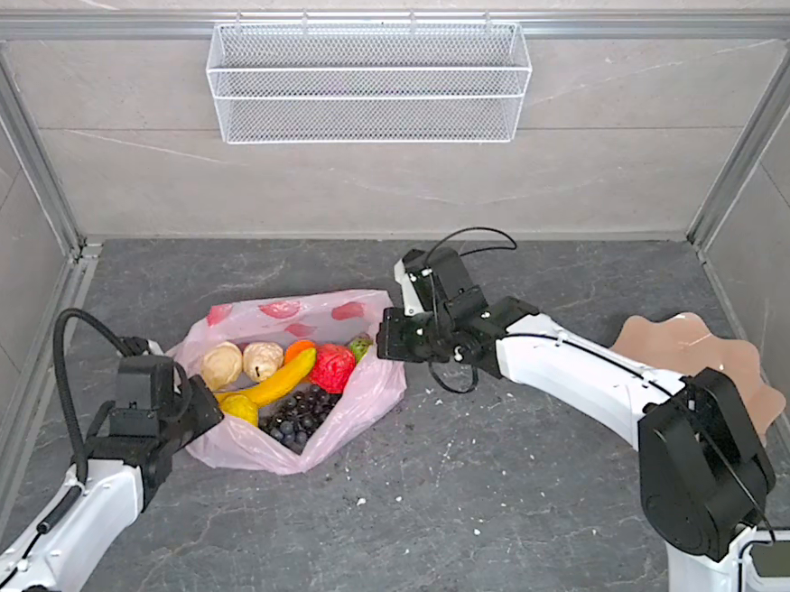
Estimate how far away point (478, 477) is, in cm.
93.7
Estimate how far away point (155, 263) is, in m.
1.198
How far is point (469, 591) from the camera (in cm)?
83.5
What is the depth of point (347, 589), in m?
0.838
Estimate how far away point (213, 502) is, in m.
0.913
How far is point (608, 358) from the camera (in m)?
0.594
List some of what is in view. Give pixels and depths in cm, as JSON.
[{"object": "white wire mesh basket", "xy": [301, 97], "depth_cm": 95.2}]
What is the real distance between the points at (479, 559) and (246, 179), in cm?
72.6
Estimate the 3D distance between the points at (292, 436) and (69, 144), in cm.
62.7
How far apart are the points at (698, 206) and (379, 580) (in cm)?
89.1
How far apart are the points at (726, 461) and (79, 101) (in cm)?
100.7
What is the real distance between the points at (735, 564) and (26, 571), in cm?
56.3
